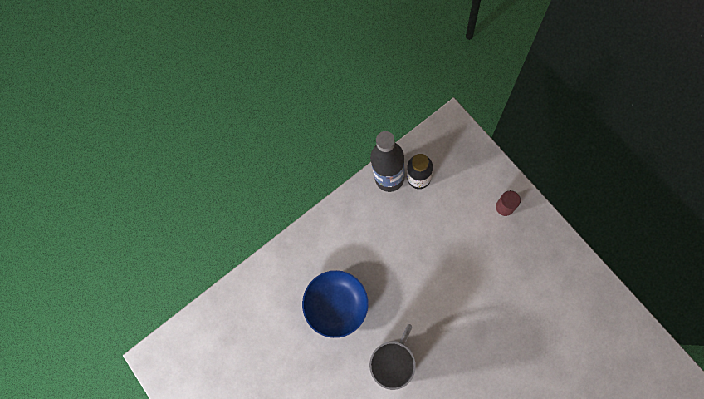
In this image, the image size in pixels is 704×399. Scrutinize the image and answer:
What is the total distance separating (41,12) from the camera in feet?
7.818

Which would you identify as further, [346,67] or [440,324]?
[346,67]

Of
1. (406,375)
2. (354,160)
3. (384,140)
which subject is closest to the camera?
(384,140)

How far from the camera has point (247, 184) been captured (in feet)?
6.966

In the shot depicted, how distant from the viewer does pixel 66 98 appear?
7.477 feet

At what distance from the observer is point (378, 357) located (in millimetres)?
1060

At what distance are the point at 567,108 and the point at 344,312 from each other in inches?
28.13

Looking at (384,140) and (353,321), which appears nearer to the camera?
(384,140)

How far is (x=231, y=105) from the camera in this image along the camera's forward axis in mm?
2202

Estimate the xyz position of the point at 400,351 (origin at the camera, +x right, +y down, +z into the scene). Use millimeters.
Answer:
(91, 283, 1059)

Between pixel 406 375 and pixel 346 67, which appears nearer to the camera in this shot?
pixel 406 375

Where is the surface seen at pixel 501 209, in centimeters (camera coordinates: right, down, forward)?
(28.1, 1.8, 106.3)

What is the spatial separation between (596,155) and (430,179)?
1.675 ft

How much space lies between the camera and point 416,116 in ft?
6.954

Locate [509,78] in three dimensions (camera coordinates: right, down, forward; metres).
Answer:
(0.588, -0.451, 2.118)

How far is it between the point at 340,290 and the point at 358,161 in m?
1.057

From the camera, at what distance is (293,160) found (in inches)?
83.78

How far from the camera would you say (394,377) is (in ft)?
3.442

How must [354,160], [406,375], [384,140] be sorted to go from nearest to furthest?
[384,140]
[406,375]
[354,160]

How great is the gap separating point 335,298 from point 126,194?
1367 mm

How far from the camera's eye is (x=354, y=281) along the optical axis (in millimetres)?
1078

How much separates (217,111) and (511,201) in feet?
4.793

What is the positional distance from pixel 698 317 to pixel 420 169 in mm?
959
